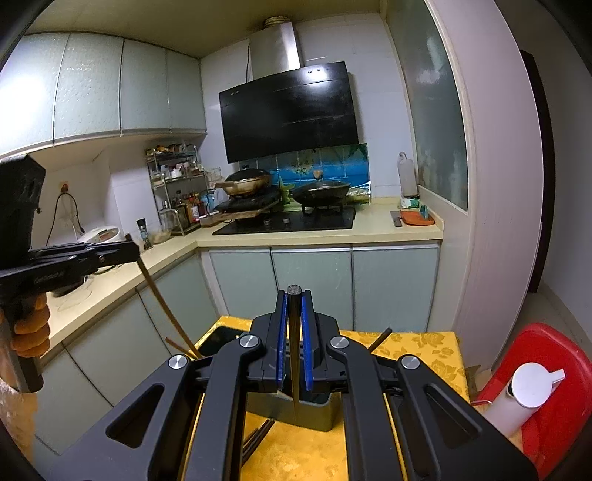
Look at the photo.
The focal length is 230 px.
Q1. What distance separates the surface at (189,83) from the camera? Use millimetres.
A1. 1250 mm.

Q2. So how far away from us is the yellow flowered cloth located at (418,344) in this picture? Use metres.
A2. 0.433 m.

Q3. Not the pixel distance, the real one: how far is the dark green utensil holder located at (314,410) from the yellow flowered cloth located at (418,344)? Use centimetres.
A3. 31.4 cm.

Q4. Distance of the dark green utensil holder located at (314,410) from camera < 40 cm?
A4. Yes.

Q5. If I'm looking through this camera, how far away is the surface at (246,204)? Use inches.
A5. 45.5 in.

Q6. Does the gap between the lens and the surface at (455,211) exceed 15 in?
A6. Yes.

